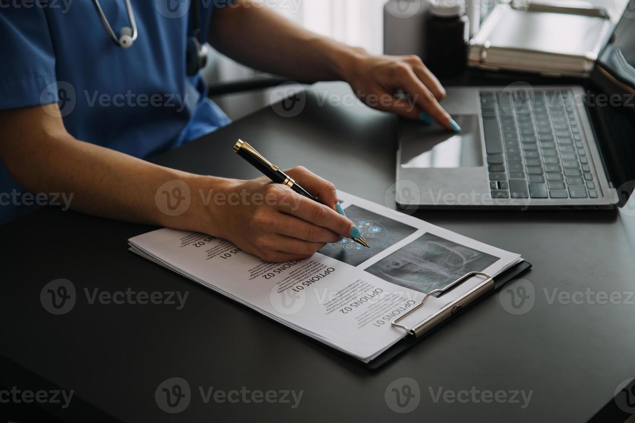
[request] What's the camera's distance to the black pen at (x=278, y=175), in inches? A rough figure will do.
[reply] 31 inches.
[request] What's the camera's distance to the clipboard clip at (x=448, y=307), in inches? A rough figure will do.
[reply] 28 inches.
[request] What's the camera's distance to the laptop keyboard at (x=534, y=146), in inches? A rough figure will do.
[reply] 36 inches.
[request] What's the camera's distance to the pen clip at (x=253, y=153), in inches? A rough figure will do.
[reply] 31 inches.
[request] What's the camera's distance to point (x=315, y=112), in inches? A rough figure will do.
[reply] 41 inches.
[request] What's the camera's distance to point (x=550, y=333), in inches? A rough figure will do.
[reply] 27 inches.
[request] Could you check if point (x=40, y=68) is closer to the camera than 70 inches? Write 1 for yes and 0 for no.
[reply] 1
